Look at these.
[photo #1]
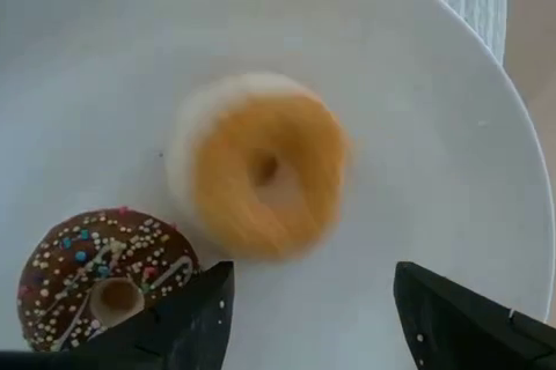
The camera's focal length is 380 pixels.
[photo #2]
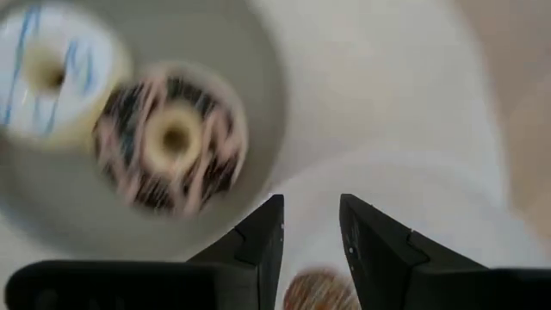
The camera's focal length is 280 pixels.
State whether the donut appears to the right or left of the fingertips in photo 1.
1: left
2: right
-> 1: left
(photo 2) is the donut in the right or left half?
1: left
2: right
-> 1: left
